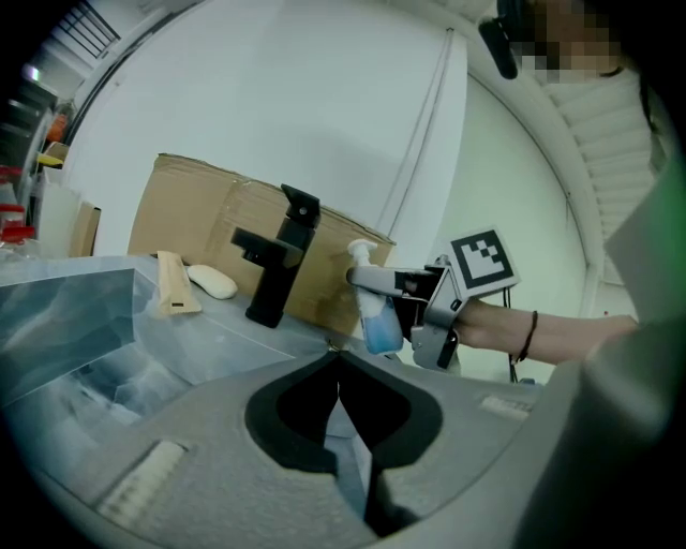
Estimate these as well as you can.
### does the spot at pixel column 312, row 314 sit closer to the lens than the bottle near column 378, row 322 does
nope

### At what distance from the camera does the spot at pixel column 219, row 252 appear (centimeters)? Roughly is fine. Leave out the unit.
26

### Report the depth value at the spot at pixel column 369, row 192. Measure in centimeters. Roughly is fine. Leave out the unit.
31

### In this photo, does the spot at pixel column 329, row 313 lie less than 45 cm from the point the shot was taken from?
yep

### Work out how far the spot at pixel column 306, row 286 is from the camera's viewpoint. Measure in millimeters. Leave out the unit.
283

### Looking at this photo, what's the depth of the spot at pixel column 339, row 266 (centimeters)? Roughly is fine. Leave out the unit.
29

